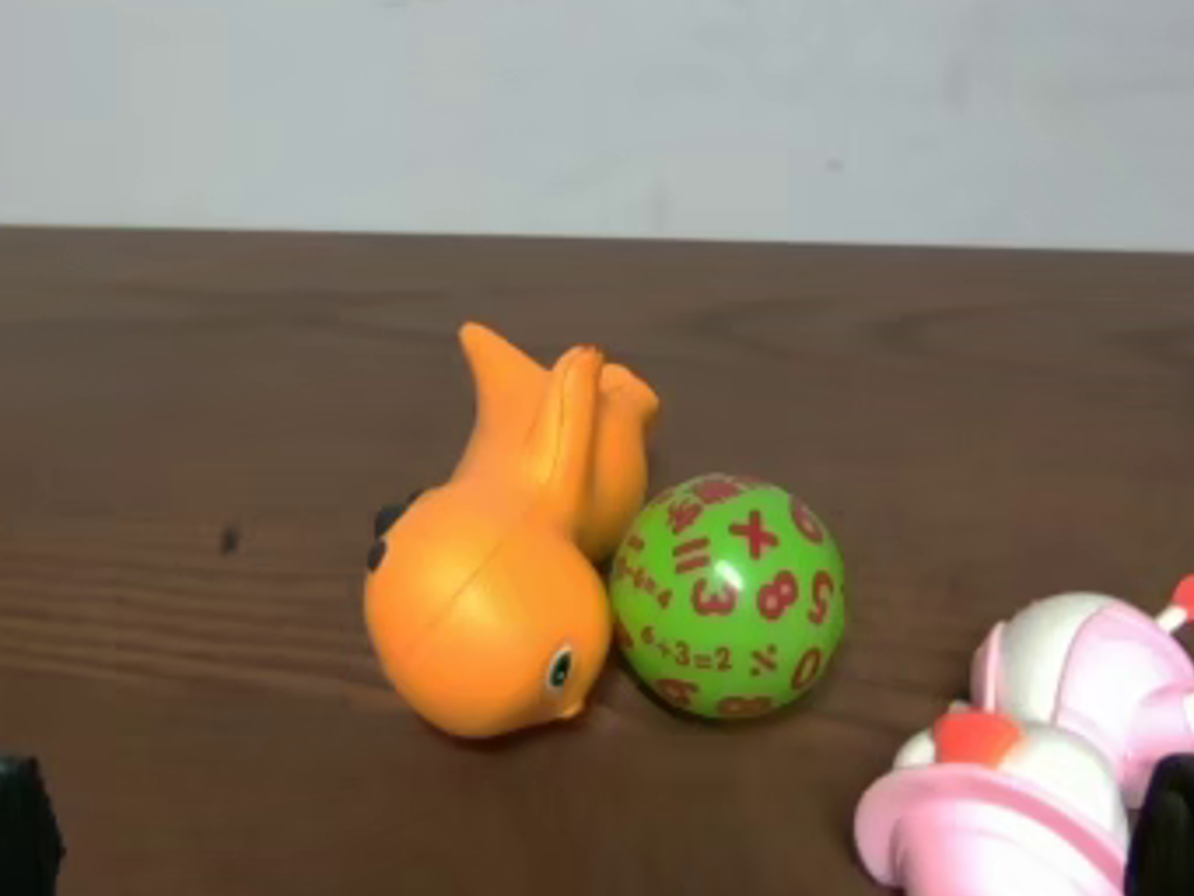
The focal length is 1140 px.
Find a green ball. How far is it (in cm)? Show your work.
Location: (730, 610)
Edge pixels: (728, 477), (728, 715)
Apparent span = 715 - 477 = 238 px
Real span ≈ 6.4 cm
Depth = focal length · real span / apparent span = 1140 · 6.4 / 238 = 30.7 cm
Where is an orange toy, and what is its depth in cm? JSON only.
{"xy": [481, 593], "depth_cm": 29.5}
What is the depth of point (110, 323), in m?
0.572
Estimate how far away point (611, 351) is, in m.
0.524
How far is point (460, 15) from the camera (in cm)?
59.0
